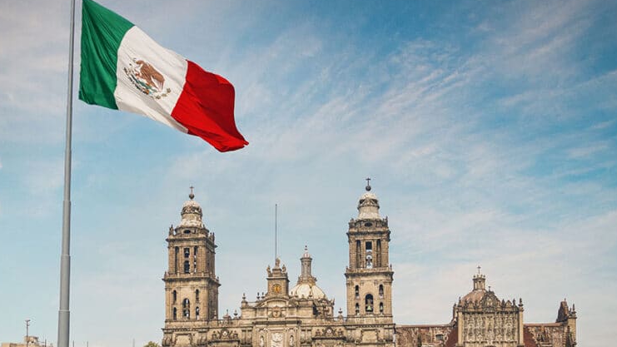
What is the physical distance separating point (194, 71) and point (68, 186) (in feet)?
11.5

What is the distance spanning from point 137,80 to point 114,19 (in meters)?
1.31

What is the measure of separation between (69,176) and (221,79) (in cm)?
377

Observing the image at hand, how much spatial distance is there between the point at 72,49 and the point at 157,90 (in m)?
1.86

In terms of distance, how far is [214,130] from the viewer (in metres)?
18.3

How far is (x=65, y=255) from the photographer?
16753 millimetres

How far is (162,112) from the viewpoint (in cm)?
1794

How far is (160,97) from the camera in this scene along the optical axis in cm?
1794

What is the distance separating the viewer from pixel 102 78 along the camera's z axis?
17729mm

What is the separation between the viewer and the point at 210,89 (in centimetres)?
1843

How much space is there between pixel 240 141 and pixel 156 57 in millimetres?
2401

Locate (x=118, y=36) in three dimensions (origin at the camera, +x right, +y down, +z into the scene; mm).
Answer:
(-3835, -2776, 17814)

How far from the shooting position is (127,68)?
58.4 ft

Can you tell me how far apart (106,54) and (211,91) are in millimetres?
2261

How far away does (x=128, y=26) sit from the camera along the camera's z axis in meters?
17.9

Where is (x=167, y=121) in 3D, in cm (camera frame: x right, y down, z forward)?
(-287, -105, 1796)

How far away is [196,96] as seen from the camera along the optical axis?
18247 millimetres

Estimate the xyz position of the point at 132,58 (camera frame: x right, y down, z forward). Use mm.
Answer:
(-3558, -2328, 17862)
